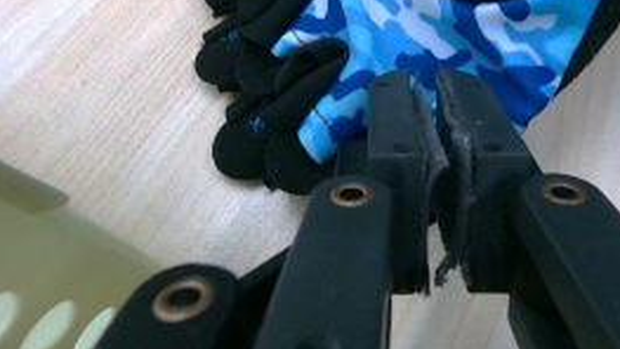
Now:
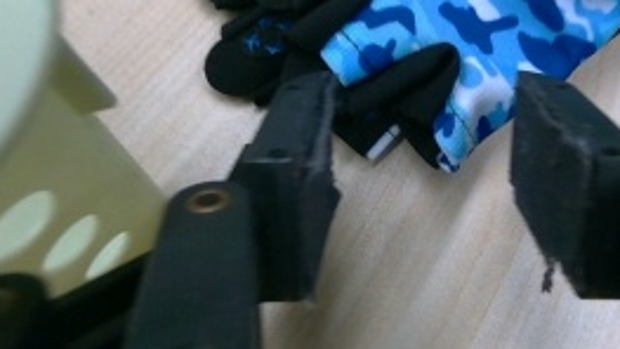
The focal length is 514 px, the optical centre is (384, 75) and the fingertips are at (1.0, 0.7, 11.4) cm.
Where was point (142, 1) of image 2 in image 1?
[132, 67]
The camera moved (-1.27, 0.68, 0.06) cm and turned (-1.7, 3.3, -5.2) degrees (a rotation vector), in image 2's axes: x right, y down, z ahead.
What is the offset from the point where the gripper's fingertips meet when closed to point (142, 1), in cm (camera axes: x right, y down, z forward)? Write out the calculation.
In image 1: (132, 67)
Lens distortion: small
Corrected for the turn = (132, 67) rotated by (1.7, -3.3, 5.2) degrees = (96, 26)
Shift in x = 96 - 142 = -46 px
Pixels from centre = 96 - 384 = -288 px
Depth = (focal length × move right - pixels from centre × move ahead) / shift = (514 × (-1.27) - (-288) × 0.06) / (-46) = (-652.78 - (-17.28)) / (-46) = -635.5 / (-46) = 13.8 cm
Right of the camera = (x - centre x) × depth / focal length = (142 - 384) × 13.8 / 514 = -6.5 cm
Down from the camera = (y - centre y) × depth / focal length = (1 - 75) × 13.8 / 514 = -2.0 cm
Offset = (right, down, depth) - fingertips = (-6.5, -2.0, 13.8) - (1.0, 0.7, 11.4) = (-7.5, -2.7, 2.4) cm
Between the fingers? no
